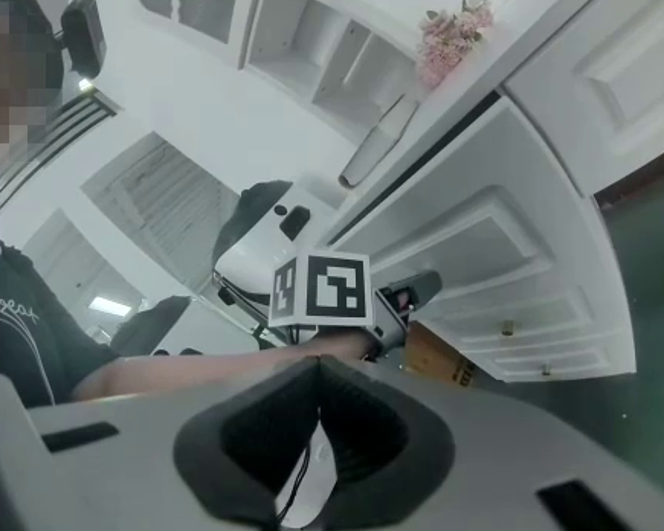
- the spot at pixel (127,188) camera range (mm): 1742
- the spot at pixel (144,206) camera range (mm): 2176
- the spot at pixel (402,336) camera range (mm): 215
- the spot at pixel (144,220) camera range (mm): 2316
